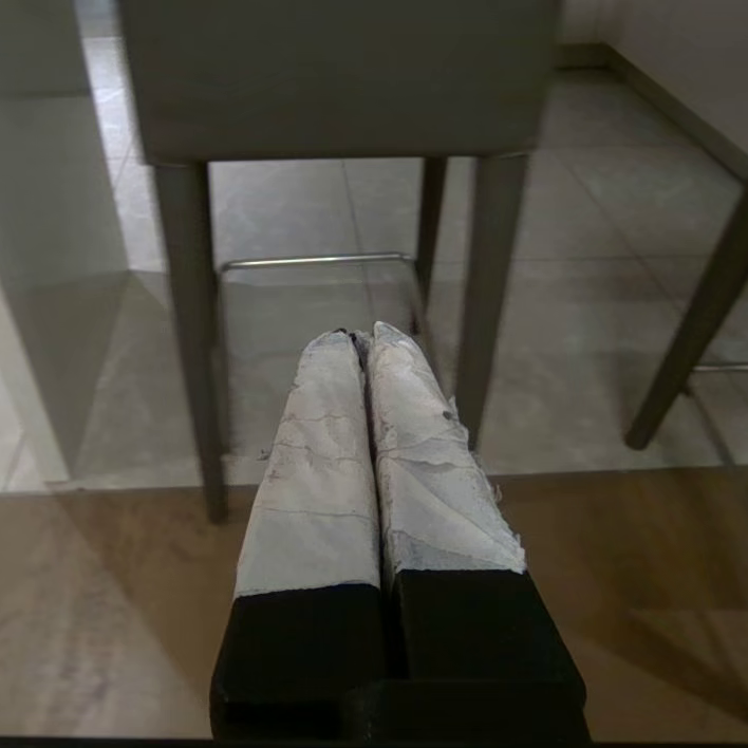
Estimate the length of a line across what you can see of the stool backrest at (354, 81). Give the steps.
Actual size ≈ 36.3 cm
Edges: (132, 81), (547, 81)
Size in the image = 547 - 132 = 415 px
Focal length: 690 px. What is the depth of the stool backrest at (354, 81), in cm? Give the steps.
Distance = focal length × actual size / size in the image = 690 × 36.3 / 415 = 60.4 cm
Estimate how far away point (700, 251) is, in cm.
150.9
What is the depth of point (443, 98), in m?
0.61
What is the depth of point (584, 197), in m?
1.72
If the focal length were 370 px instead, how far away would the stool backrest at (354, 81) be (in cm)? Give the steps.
Distance = focal length × actual size / size in the image = 370 × 36.3 / 415 = 32.4 cm
